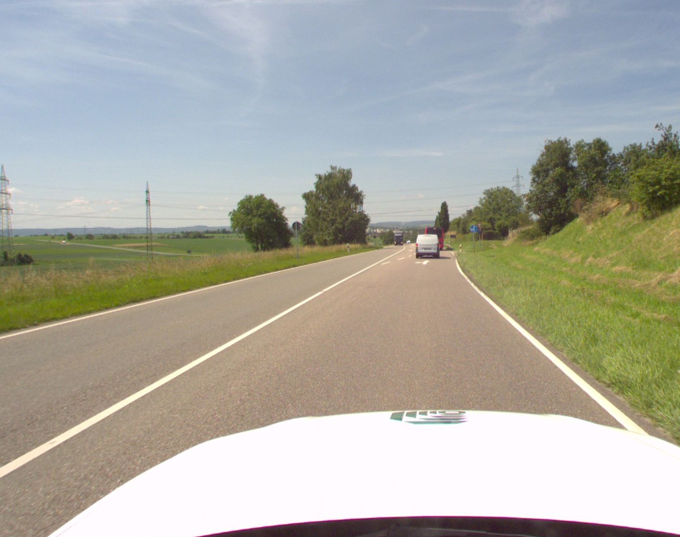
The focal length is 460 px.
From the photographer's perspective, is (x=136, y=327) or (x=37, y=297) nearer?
(x=136, y=327)

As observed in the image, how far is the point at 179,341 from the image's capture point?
25.0ft

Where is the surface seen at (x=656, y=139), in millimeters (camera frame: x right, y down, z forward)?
(32811, -13175, 42386)

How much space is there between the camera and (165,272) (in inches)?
735

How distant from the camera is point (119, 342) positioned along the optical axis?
7773 millimetres

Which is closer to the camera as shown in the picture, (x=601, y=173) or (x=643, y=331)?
(x=643, y=331)

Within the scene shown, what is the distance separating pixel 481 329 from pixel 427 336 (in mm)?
1002

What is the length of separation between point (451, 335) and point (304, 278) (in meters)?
12.6

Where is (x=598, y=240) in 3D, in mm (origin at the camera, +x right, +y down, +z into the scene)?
(11296, -1152, 18530)

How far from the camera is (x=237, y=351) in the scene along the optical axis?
6.82 m

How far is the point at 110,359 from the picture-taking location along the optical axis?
6.70m

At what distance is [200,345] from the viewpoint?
23.8ft

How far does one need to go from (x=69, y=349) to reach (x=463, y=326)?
19.4 ft

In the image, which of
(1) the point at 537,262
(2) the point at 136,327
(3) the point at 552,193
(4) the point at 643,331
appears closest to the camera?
(4) the point at 643,331

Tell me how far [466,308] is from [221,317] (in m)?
4.98

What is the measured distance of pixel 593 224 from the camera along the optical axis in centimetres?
2208

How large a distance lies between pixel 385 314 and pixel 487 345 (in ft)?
10.5

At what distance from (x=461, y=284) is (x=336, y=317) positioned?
704 centimetres

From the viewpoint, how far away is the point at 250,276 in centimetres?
2010

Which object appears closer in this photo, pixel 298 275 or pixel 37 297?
pixel 37 297

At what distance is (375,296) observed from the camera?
12.4 meters

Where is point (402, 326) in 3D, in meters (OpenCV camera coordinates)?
(1.14, 0.99, 8.10)

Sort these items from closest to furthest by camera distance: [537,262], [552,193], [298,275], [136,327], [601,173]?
[136,327]
[298,275]
[537,262]
[601,173]
[552,193]
